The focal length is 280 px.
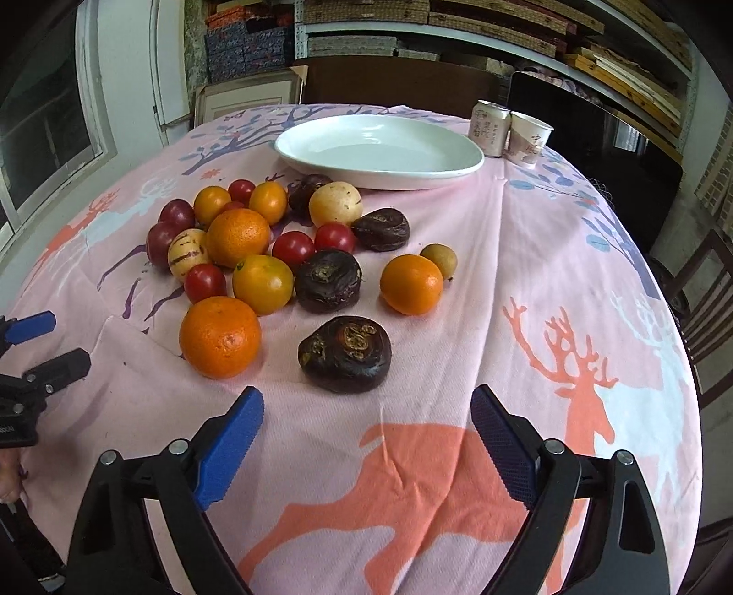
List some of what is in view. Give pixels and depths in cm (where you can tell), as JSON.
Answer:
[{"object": "empty white plate", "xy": [380, 151], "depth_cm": 33.7}, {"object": "paper cup", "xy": [528, 137], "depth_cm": 31.8}, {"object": "wooden chair", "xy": [707, 298]}, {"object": "drink can", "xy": [489, 128], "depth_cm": 33.8}]

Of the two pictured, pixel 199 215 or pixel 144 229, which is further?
pixel 144 229

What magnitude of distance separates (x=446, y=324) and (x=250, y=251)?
134 millimetres

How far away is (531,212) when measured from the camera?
0.261m

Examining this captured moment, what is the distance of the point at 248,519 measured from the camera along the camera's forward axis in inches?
3.68

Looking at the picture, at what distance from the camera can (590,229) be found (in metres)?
0.242

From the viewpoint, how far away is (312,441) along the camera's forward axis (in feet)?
0.396

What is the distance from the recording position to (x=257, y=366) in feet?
0.479

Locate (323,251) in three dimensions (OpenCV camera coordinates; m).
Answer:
(-0.029, -0.038, 0.175)

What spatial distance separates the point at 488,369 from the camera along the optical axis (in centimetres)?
14.9

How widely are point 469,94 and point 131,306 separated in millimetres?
1244

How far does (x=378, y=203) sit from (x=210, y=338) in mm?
195

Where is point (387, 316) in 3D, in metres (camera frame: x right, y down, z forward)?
(0.011, 0.003, 0.171)

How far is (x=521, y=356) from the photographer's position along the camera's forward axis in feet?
0.507

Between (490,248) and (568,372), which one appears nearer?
(568,372)

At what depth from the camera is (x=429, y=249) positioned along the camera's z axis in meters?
0.181

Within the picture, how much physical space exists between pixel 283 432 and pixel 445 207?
0.239m

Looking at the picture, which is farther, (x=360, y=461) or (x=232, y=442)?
(x=360, y=461)
